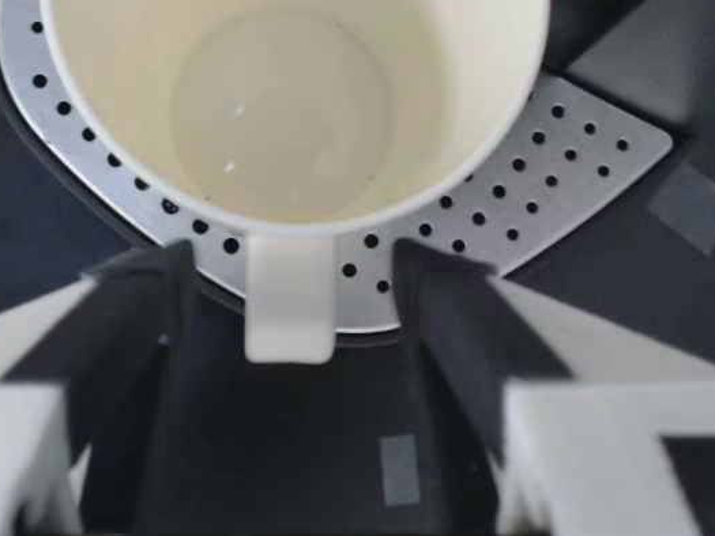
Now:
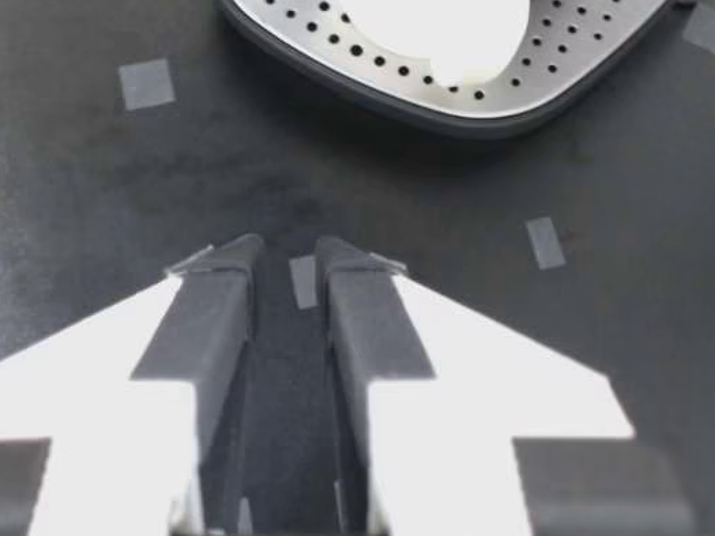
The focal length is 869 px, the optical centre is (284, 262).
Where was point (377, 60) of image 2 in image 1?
[201, 220]
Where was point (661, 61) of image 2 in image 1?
[609, 240]
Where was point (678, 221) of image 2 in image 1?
hidden
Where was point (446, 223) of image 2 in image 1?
[273, 425]
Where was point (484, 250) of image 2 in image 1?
[315, 469]
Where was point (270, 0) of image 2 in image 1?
[65, 107]
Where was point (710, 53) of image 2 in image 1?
[677, 238]
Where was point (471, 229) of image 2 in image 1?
[306, 437]
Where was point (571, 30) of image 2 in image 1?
[481, 213]
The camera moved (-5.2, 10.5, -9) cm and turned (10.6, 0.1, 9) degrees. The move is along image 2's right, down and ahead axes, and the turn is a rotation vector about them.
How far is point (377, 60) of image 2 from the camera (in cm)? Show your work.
In image 1: (201, 220)
Lens distortion: small
Without the rotation = (201, 220) rotated by (-10.6, -0.1, -9) degrees = (206, 395)
Parallax in y = 395 - 60 = 335 px
Pixels from centre = 395 - 262 = 133 px
Depth = (focal length * move down - pixels from centre * move ahead) / parallax = (869 * 10.5 - 133 * (-9)) / 335 = (9124.5 - (-1197)) / 335 = 10321.5 / 335 = 30.8 cm
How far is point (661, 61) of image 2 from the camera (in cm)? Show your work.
In image 1: (609, 240)
Lens distortion: small
Without the rotation = (609, 240) rotated by (-10.6, -0.1, -9) degrees = (615, 350)
Parallax in y = 350 - 61 = 289 px
Pixels from centre = 350 - 262 = 88 px
Depth = (focal length * move down - pixels from centre * move ahead) / parallax = (869 * 10.5 - 88 * (-9)) / 289 = (9124.5 - (-792)) / 289 = 9916.5 / 289 = 34.3 cm
